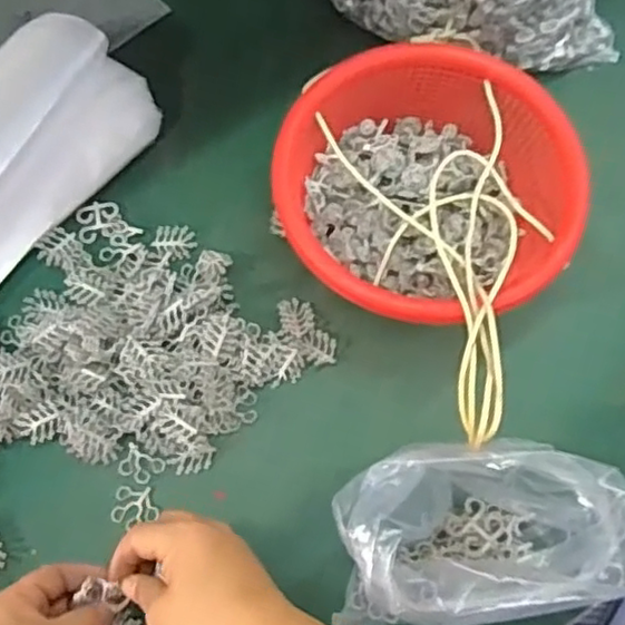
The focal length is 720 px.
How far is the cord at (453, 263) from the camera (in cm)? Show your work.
Endpoints: (318, 112), (478, 446)
Real size ≈ 25.9 cm
Apparent size = √((478 - 318)² + (446 - 112)²) = 370 px
Depth = focal length · real size / apparent size = 720 · 25.9 / 370 = 50.4 cm
